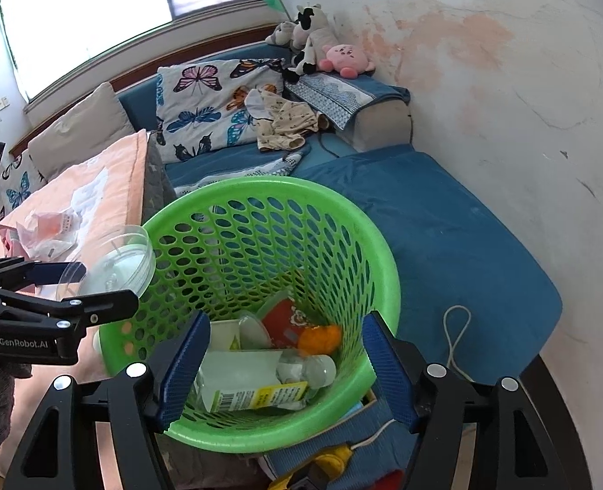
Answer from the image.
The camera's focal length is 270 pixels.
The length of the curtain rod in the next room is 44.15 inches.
1. Give me the range from the camera to the spot at pixel x=464, y=328. Measure in inches. Digits only.
17.0
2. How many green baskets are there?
Just one
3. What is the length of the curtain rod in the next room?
The curtain rod in the next room is 44.15 inches long.
4. I'd like the distance from the camera to the spot near x=284, y=318. Measure in inches. Digits only.
14.6
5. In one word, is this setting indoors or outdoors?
Indoors
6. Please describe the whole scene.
A green plastic basket with holes in its sides holds a clear bottle and some other items, with black and blue gripper fingers in front of it. A second gripper on the left is holding a clear plastic container. Behind them is a blue sofa with cushions and stuffed toys, next to a wall with peeling paint.
7. Which one is closer to the lens, the blue sheet near x=440, y=247 or the spot near x=332, y=463, in this image?
spot near x=332, y=463
